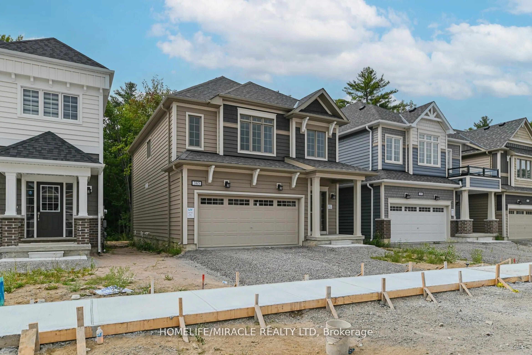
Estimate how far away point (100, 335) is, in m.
4.82
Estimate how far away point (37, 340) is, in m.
4.47
